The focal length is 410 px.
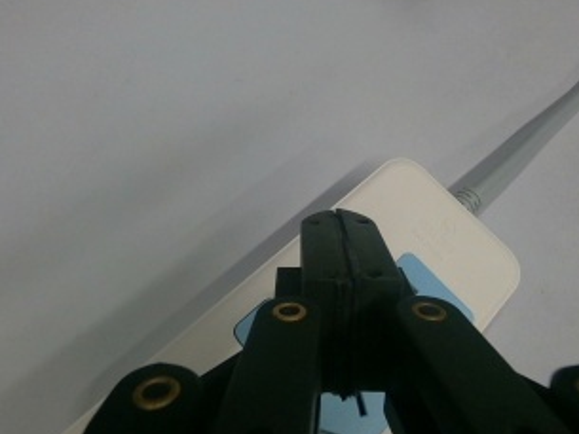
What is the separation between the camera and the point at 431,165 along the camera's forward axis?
20.7 centimetres

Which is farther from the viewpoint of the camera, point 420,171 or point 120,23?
point 120,23

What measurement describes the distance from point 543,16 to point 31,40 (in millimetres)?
300

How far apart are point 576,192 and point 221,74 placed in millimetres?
195

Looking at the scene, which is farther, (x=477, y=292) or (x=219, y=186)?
(x=219, y=186)

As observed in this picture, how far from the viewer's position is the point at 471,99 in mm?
227

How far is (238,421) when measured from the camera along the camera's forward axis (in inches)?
1.94

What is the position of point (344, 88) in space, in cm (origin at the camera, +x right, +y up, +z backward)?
(2.9, 6.8, -21.8)

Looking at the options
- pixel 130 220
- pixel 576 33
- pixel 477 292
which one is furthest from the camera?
pixel 576 33

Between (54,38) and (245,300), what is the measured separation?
0.168m

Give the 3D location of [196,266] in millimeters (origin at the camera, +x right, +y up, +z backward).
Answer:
(-39, -20, -172)

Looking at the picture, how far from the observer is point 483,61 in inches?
9.43

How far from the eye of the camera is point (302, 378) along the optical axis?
56mm

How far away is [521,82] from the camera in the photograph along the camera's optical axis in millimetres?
237

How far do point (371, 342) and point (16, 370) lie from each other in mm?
137

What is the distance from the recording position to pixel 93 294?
0.162 m

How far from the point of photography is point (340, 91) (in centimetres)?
21.7

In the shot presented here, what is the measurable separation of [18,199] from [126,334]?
7.4 centimetres

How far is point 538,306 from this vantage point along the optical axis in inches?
7.28

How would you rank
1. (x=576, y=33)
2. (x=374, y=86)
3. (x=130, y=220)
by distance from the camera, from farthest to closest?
(x=576, y=33) → (x=374, y=86) → (x=130, y=220)

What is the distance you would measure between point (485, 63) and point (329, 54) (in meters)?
0.094

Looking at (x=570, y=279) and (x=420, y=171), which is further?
(x=570, y=279)

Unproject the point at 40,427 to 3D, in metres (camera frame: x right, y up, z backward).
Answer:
(-0.087, -0.073, -0.144)
